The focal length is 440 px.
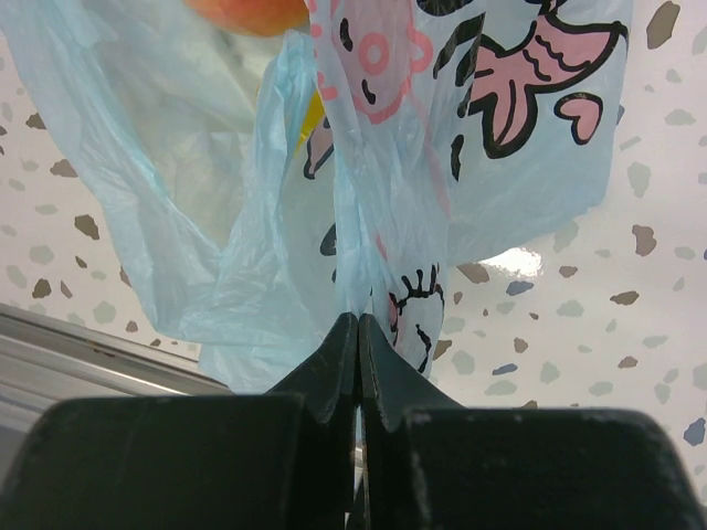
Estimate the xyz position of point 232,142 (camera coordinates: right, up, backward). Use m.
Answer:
(-0.078, 0.077, -0.259)

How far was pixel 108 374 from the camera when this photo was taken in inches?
13.02

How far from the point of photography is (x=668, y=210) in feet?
0.78

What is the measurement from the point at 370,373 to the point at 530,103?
190 millimetres

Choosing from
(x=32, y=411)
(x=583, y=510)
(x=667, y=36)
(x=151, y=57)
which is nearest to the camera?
(x=583, y=510)

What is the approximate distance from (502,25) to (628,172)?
10.3 centimetres

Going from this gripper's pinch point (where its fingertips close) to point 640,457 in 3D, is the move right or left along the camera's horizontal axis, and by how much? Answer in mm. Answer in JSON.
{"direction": "right", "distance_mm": 22}

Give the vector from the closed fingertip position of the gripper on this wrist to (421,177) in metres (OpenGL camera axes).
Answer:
(0.025, 0.055, -0.021)

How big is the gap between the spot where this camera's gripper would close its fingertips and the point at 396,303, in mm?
17

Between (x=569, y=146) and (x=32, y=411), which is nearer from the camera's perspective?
(x=569, y=146)

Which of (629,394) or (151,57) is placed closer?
(151,57)

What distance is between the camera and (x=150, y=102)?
260 mm

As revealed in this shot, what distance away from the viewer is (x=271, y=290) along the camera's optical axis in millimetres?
286

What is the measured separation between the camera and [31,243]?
30.2 centimetres

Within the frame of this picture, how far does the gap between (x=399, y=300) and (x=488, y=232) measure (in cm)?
11.3

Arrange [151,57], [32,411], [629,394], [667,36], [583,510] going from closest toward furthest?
[583,510], [667,36], [151,57], [629,394], [32,411]

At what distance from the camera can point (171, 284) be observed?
0.30 m

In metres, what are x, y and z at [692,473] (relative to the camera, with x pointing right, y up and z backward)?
(0.224, -0.137, -0.291)

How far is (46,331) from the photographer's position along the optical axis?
1.069 ft

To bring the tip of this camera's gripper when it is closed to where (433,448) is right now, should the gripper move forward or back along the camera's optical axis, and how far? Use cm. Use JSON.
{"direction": "back", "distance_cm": 11.7}

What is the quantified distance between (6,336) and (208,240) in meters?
0.19

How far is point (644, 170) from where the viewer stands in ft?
0.76

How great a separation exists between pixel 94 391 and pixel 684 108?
1.413 feet

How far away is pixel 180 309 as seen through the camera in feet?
1.00

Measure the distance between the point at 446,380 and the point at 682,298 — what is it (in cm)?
14.9

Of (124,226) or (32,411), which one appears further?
(32,411)

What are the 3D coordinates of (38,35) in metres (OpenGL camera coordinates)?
(-0.186, 0.135, -0.247)
